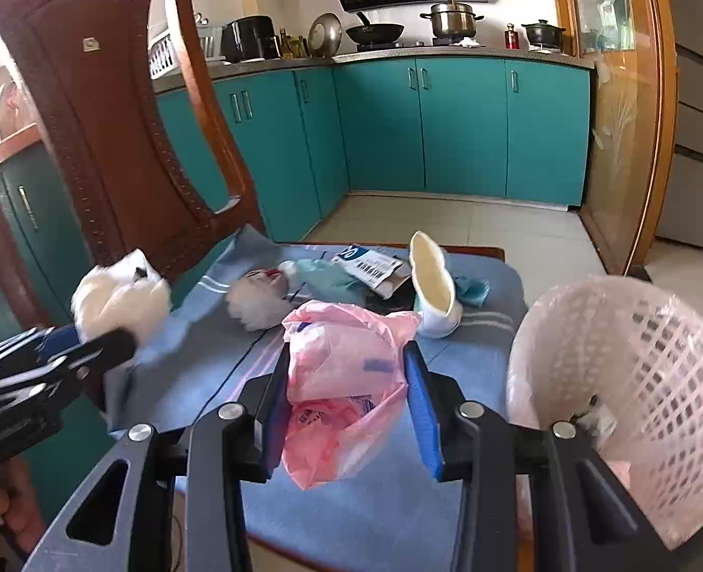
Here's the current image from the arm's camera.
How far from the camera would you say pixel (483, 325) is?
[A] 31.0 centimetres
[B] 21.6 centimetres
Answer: A
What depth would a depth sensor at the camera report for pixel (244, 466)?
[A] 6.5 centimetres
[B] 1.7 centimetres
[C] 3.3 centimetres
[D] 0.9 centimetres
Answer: A
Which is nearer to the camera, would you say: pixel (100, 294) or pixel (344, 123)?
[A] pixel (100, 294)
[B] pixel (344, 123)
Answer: A
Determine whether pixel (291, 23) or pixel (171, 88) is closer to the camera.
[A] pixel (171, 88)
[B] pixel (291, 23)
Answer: A
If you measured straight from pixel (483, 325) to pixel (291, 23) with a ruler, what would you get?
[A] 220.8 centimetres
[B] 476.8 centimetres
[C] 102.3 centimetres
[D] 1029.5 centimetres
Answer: A
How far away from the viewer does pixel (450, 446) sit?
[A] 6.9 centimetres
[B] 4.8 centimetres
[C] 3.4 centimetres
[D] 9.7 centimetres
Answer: A
